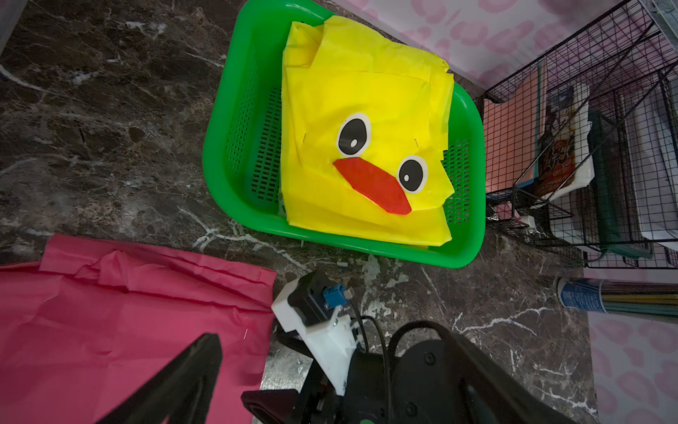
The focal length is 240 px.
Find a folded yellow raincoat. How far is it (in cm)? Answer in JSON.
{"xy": [366, 128], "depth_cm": 31.9}
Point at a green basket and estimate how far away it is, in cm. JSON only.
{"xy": [220, 128], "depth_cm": 22.6}
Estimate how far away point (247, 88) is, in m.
0.275
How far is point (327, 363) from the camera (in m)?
0.167
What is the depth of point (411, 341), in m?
0.386
